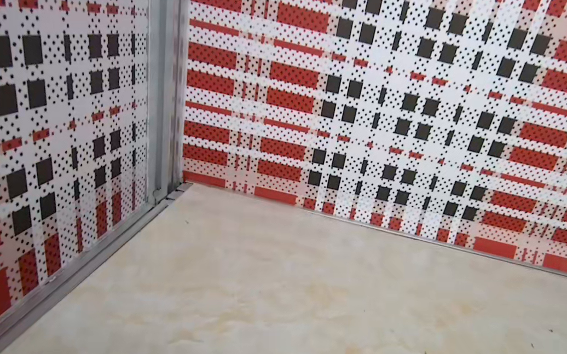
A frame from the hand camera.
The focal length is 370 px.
The spot at pixel <341, 163> has a depth from the camera of 56.7 centimeters.
The offset in depth of the spot at pixel <504, 149> relative to the spot at pixel <560, 302> is 9.7 centimeters.
In camera coordinates, the spot at pixel <291, 65> has a depth of 53.7 centimeters.
From the spot at pixel <504, 149> to the spot at pixel <541, 318> it is 22.9 centimeters.
The spot at pixel <541, 318> lies at roughly 38.3 centimeters from the camera.
